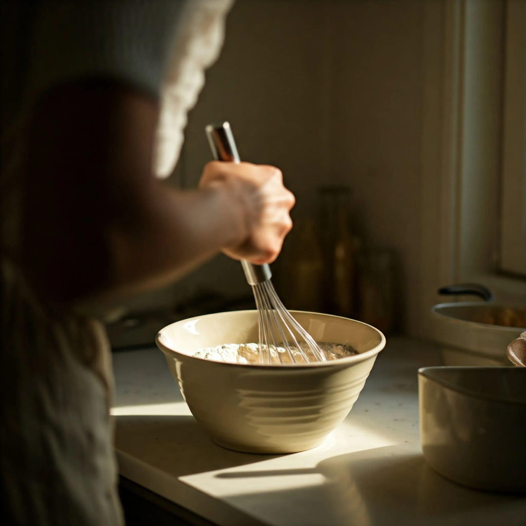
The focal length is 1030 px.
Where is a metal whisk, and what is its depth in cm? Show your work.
Pixel: (262, 284)
Edges: (214, 124), (292, 362)
Apparent size = sqrt((292 - 214)**2 + (362 - 124)**2) = 250 px
Real size ~ 26.2 cm
Depth = focal length * real size / apparent size = 1030 * 26.2 / 250 = 107.9 cm
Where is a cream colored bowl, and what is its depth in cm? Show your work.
Pixel: (268, 387)
Edges: (174, 376), (362, 386)
Apparent size = sqrt((362 - 174)**2 + (386 - 376)**2) = 188 px
Real size ~ 18.2 cm
Depth = focal length * real size / apparent size = 1030 * 18.2 / 188 = 99.7 cm
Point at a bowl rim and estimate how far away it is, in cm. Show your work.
Pixel: (278, 365)
Edges: (155, 342), (382, 348)
Apparent size = sqrt((382 - 155)**2 + (348 - 342)**2) = 227 px
Real size ~ 21.4 cm
Depth = focal length * real size / apparent size = 1030 * 21.4 / 227 = 97.1 cm
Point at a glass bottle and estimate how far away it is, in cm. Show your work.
Pixel: (338, 251)
Edges: (334, 186), (343, 315)
Apparent size = sqrt((343 - 334)**2 + (315 - 186)**2) = 129 px
Real size ~ 20.6 cm
Depth = focal length * real size / apparent size = 1030 * 20.6 / 129 = 164.5 cm
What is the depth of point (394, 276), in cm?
159.9
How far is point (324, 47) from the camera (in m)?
1.715
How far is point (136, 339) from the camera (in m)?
1.480
